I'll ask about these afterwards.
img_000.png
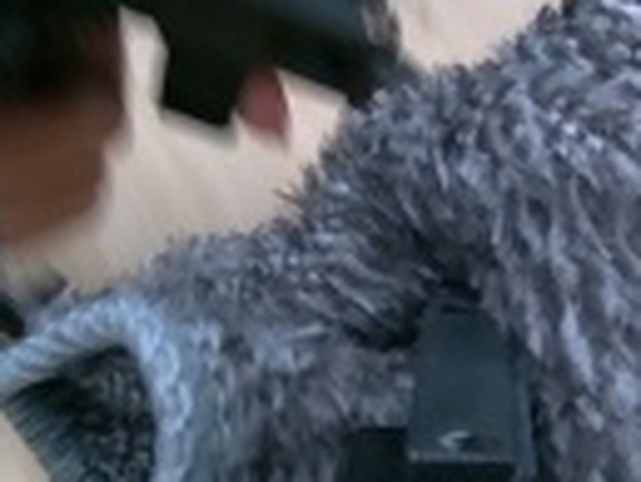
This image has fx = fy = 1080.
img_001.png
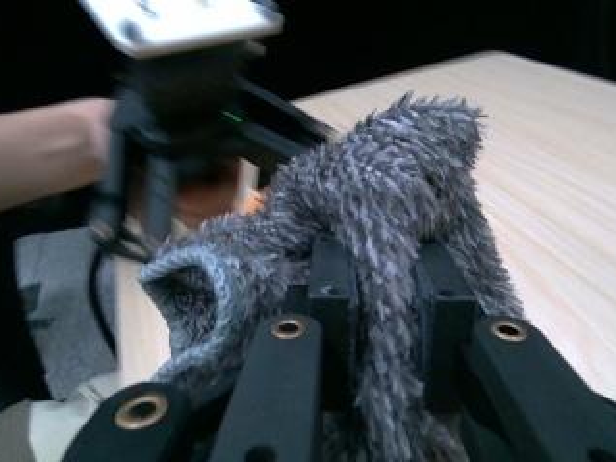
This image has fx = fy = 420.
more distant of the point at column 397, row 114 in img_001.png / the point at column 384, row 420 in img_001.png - the point at column 397, row 114 in img_001.png
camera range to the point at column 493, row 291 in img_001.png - 3.8 inches
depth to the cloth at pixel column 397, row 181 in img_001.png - 3.4 inches
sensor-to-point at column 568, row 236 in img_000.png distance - 3.3 inches
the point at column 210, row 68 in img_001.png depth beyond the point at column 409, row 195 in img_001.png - 4.1 inches
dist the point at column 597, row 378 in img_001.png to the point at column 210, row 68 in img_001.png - 9.6 inches
